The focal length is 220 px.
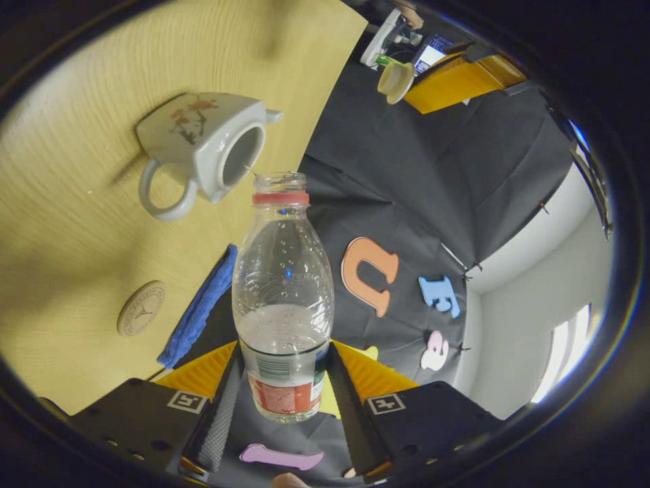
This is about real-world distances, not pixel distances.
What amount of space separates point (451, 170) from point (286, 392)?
1186 mm

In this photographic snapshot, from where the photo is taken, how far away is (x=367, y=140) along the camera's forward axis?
891mm

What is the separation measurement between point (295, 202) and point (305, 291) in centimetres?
5.0

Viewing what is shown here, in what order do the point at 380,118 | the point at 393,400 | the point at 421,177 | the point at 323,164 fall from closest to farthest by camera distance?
1. the point at 393,400
2. the point at 380,118
3. the point at 421,177
4. the point at 323,164

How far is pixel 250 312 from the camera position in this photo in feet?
0.327

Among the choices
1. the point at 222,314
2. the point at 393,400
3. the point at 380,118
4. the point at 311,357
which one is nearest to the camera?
the point at 393,400

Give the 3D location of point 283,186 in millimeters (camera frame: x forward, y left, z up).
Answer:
(105, 20, 33)

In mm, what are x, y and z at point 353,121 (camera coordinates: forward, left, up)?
(812, -148, 605)

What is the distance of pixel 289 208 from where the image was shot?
10.7 centimetres

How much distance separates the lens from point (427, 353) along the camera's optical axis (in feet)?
2.954

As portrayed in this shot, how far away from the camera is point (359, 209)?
3.521 feet

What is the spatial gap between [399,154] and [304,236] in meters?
0.995

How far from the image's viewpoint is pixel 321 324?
0.357ft

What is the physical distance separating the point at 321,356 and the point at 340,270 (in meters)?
0.730

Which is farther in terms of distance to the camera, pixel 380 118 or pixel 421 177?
pixel 421 177

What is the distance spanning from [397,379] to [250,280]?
94mm

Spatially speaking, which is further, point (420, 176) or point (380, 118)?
point (420, 176)

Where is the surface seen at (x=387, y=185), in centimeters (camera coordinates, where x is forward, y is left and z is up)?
(112.8, -35.4, 36.2)

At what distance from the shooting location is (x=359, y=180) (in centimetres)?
115.2

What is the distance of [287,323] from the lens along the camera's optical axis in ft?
0.328

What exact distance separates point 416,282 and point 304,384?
112.3cm

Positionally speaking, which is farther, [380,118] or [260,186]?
[380,118]

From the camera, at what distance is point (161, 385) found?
5.2cm
